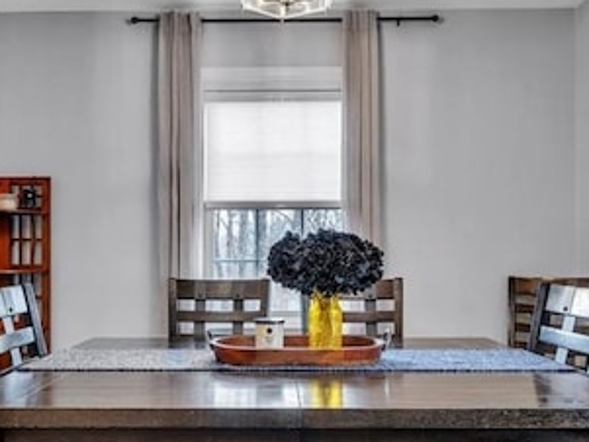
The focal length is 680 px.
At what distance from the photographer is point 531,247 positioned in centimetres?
398

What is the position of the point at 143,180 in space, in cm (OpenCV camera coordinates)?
(-88, -23, 395)

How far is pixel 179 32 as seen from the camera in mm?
3944

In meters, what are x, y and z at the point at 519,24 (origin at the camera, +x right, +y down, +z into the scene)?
(1.29, -1.12, 4.07)

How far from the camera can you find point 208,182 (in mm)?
4021

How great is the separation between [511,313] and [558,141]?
1.04 metres

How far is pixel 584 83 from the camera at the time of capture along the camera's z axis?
3.95m

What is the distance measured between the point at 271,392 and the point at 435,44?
3091 millimetres

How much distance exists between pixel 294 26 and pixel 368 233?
128 cm

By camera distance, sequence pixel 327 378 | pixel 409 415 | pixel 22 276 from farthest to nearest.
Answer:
pixel 22 276
pixel 327 378
pixel 409 415

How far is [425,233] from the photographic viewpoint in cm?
397

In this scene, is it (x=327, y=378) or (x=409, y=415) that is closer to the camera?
(x=409, y=415)

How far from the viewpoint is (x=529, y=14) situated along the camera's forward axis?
4.07 meters

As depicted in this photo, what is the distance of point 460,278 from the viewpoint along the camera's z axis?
156 inches

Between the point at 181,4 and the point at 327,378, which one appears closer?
the point at 327,378

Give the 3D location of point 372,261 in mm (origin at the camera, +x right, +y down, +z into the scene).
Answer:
(213, 113, 1865)

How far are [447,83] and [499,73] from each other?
0.31 meters

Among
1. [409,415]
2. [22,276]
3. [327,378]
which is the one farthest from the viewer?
[22,276]

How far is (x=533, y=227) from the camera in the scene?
3.99 meters

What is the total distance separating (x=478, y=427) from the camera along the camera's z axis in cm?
125

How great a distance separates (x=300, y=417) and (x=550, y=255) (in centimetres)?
312

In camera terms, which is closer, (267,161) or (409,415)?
(409,415)

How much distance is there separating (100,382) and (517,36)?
133 inches
